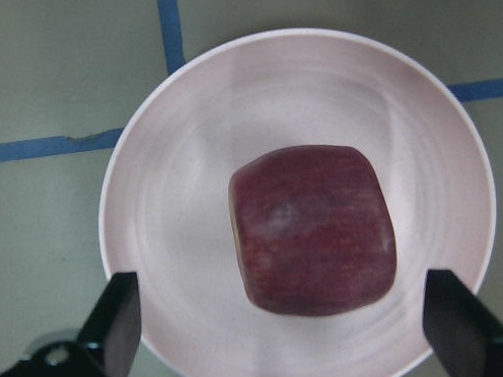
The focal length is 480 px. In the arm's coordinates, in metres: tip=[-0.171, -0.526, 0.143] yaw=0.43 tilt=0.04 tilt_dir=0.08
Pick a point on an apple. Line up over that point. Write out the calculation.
Apple: at (313, 227)
Spot straight below the gripper: (276, 265)
Gap right in the picture ≈ 0.013 m
Gap up in the picture ≈ 0.014 m
Picture right, in the arm's axes = (cos(yaw), sin(yaw)) = (cos(0.43), sin(0.43)) = (0.909, 0.417)
Picture up, in the arm's axes = (-sin(yaw), cos(yaw)) = (-0.417, 0.909)
Move = gap right × picture right + gap up × picture up = 0.013 × (0.909, 0.417) + 0.014 × (-0.417, 0.909) = (0.006, 0.018) m
Target = tip + move = (-0.171, -0.526) + (0.006, 0.018) = (-0.165, -0.508) m
Length of the move = √(0.006² + 0.018²) = 0.019 m
Lined up already (within 0.02 m)? 0.019 < 0.02, so yes
